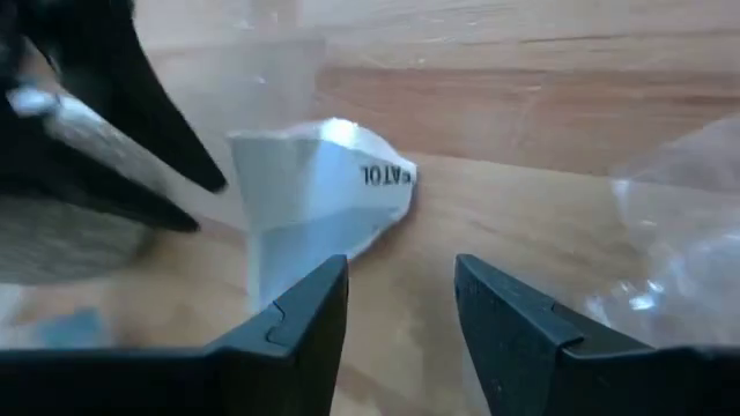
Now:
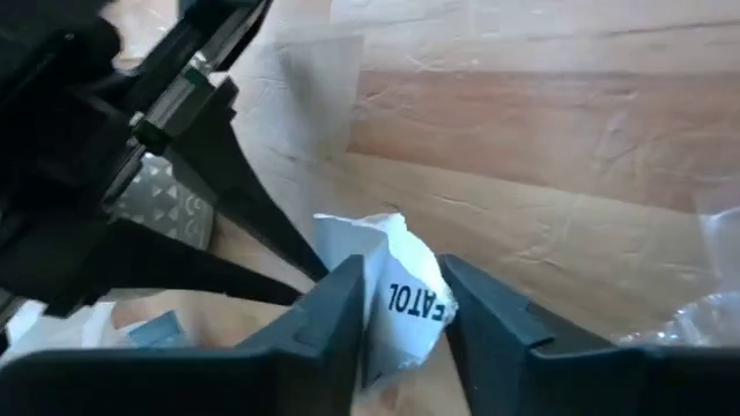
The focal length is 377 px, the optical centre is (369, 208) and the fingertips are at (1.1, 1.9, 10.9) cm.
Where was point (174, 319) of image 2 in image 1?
[91, 316]
